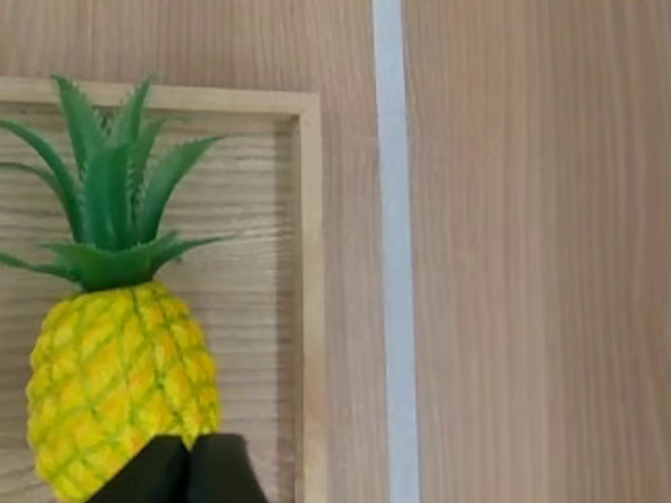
Input: Looking at this photo, would you say point (306, 134) is nearer to the camera than point (90, 356)? Return a boolean.
Output: false
Input: Give the depth of point (555, 383) relative to the camera.
Output: 33.1 cm
Input: What's the distance between point (478, 21) and point (501, 368)?
Output: 14.2 cm
Input: Could you estimate how far point (667, 456) is from the camera?
Output: 34.2 cm
Input: Along the viewing direction, how far away is point (501, 368)?
Output: 32.5 cm
